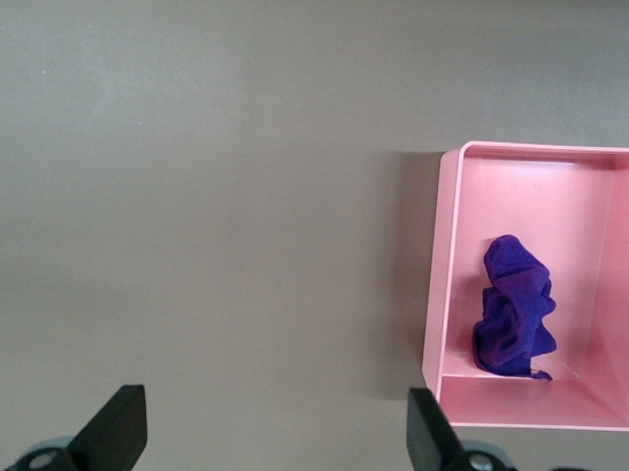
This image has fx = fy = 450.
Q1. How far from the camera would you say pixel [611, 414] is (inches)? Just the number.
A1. 21.5

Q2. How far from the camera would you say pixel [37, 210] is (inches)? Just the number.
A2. 22.3

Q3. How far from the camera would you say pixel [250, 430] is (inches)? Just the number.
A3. 24.6

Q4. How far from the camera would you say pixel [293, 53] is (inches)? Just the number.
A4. 21.0

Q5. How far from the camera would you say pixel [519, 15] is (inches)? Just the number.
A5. 20.8

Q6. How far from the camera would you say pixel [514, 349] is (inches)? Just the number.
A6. 20.1

